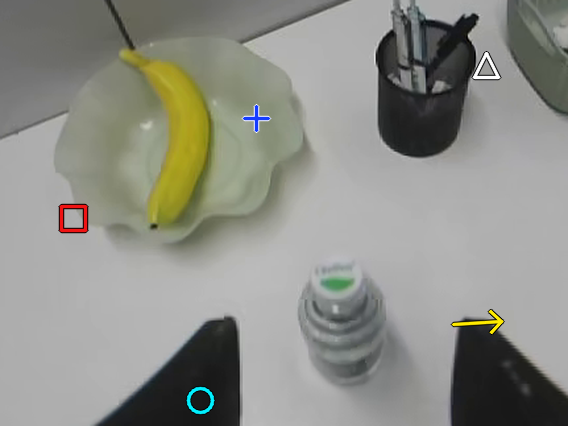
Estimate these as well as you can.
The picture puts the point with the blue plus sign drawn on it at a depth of 24.2 inches.
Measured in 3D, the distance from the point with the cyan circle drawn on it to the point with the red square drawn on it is 21.4 inches.
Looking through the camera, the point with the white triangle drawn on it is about 24.6 inches away.
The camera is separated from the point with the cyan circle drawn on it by 3.7 inches.
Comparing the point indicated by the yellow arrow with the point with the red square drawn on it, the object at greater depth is the point with the red square drawn on it.
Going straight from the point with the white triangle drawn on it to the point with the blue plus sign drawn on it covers 9.2 inches.
